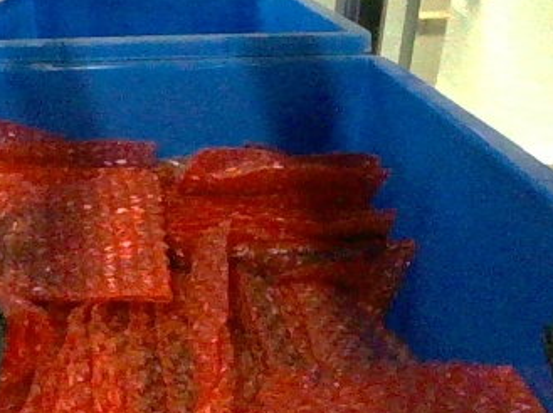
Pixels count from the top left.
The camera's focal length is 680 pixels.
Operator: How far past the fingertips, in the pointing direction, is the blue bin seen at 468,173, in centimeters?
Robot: 23.2 cm
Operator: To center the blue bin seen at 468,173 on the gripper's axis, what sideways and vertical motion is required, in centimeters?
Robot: right 12.4 cm, then down 11.1 cm
